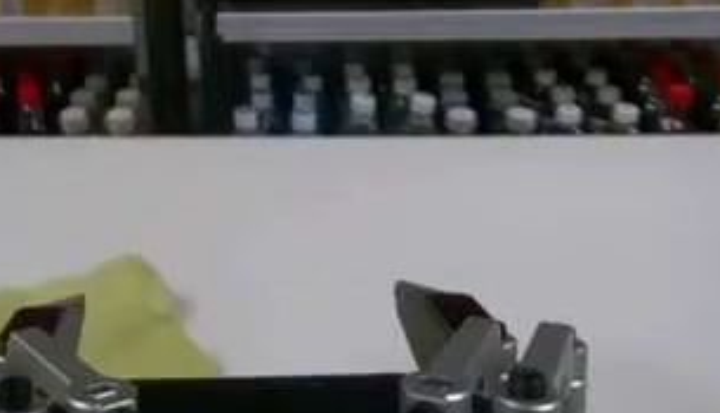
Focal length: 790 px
Relative to the camera, point (447, 213) sits at a depth of 49.4 centimetres.
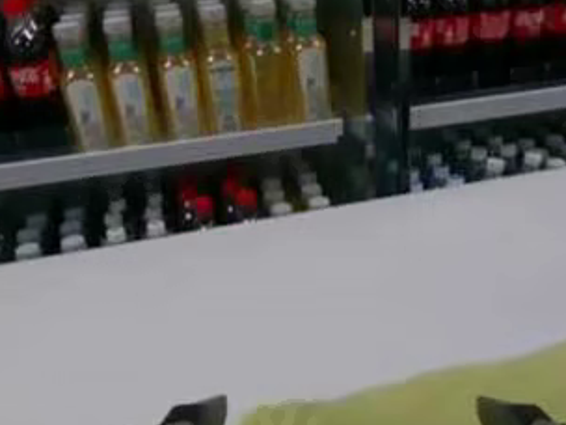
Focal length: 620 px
Relative to the camera, point (269, 148) sits at a depth of 104.1 centimetres.
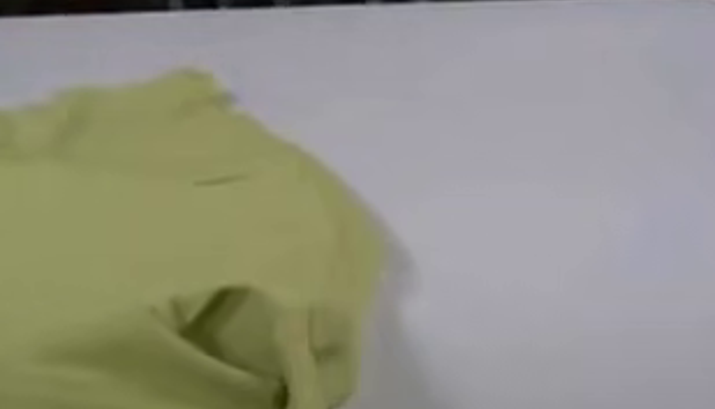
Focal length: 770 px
Relative to the camera, point (33, 95) sits at a depth of 51.5 centimetres.
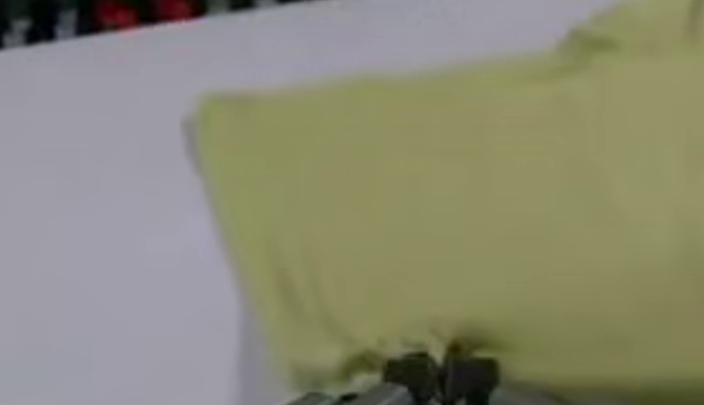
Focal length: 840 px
Relative to the camera, point (467, 140) sits at a depth of 49.9 centimetres.
